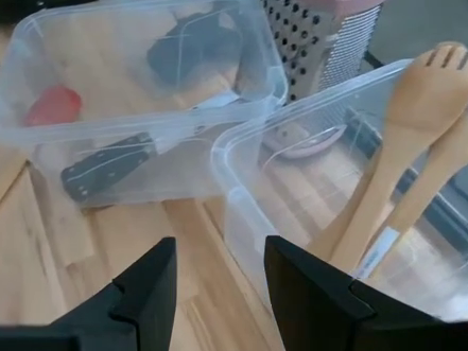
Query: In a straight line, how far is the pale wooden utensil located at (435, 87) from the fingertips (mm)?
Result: Roughly 299 millimetres
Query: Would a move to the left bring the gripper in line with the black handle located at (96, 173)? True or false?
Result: True
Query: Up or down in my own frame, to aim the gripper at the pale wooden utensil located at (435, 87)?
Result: Up
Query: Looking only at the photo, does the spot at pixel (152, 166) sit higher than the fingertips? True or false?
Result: True
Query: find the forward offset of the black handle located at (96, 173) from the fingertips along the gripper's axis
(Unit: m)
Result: Roughly 0.236 metres
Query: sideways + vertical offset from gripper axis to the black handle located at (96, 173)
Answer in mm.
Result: Left: 109 millimetres, down: 51 millimetres
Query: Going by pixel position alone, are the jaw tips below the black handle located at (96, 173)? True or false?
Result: True
